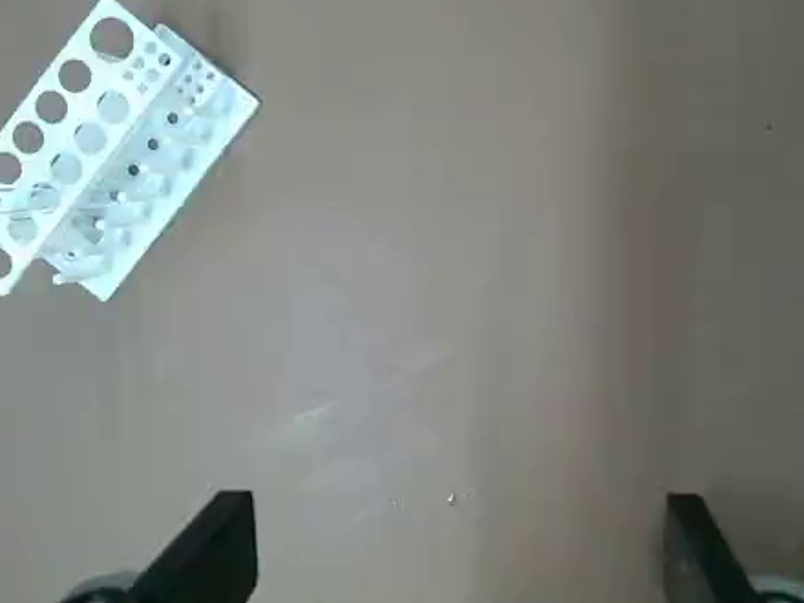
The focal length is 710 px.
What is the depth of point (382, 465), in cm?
63.3
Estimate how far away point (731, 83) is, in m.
0.593
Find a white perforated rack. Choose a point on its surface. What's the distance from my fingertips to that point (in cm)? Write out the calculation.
Where the fingertips would meet: at (464, 505), depth ≈ 15.6 cm
White perforated rack: at (126, 119), depth ≈ 49.8 cm
Forward = object depth - fingertip depth = 49.8 - 15.6 = 34.2 cm
Right of the fingertips ≈ -25.7 cm
Down from the fingertips ≈ -16.1 cm
Distance = √(forward² + right² + down²) = √(34.2² + (-25.7)² + (-16.1)²) = 45.7 cm
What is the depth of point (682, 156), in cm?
60.0
